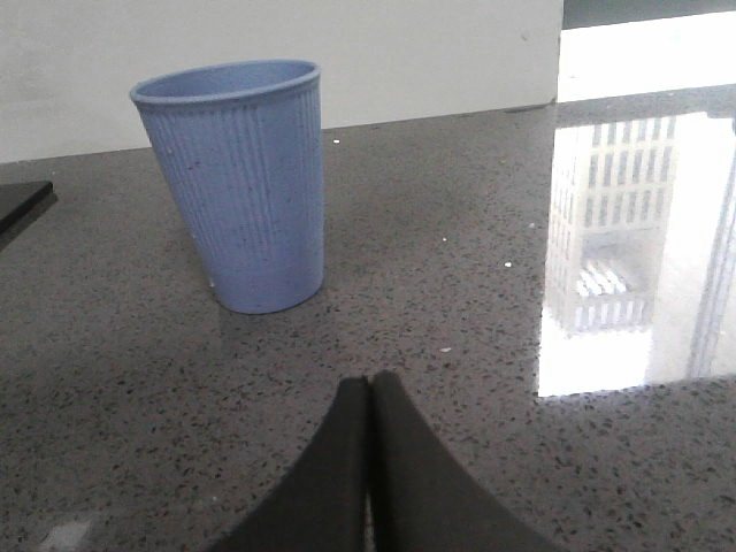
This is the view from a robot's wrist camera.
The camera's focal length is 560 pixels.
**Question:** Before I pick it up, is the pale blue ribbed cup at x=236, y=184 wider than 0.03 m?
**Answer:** yes

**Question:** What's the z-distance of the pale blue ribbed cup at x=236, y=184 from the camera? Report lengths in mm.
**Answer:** 232 mm

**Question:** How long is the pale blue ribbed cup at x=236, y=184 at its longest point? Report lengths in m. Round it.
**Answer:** 0.12 m

